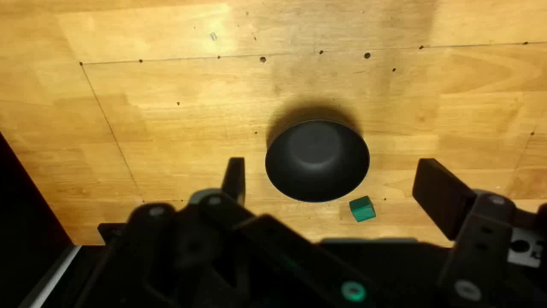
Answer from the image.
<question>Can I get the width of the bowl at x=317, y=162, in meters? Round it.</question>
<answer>0.18 meters</answer>
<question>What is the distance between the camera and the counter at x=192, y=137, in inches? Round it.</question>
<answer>24 inches</answer>
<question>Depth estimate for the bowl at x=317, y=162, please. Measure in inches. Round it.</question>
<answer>24 inches</answer>
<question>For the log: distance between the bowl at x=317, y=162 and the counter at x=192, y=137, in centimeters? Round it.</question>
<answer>25 centimeters</answer>
